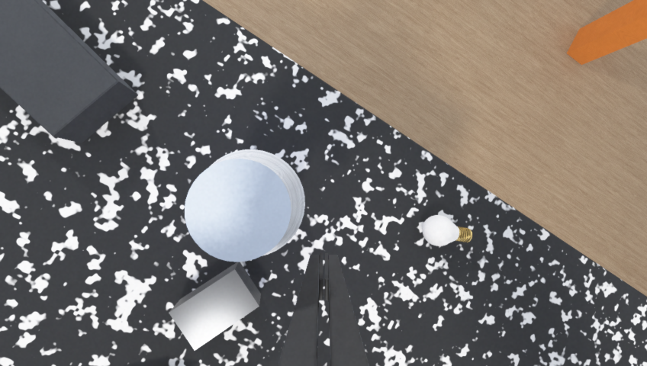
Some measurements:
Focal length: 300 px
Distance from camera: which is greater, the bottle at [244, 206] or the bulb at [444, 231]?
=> Looks like the bulb.
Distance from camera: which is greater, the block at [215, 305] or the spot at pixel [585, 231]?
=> Looks like the spot at pixel [585, 231].
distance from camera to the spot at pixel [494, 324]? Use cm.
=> The camera is 26.2 centimeters from the spot at pixel [494, 324].
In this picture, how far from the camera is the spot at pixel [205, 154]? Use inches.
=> Roughly 8.9 inches from the viewpoint.
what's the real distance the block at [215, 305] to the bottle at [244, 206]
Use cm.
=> Around 14.6 centimeters.
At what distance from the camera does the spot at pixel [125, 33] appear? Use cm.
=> I'd say 21.9 centimeters.
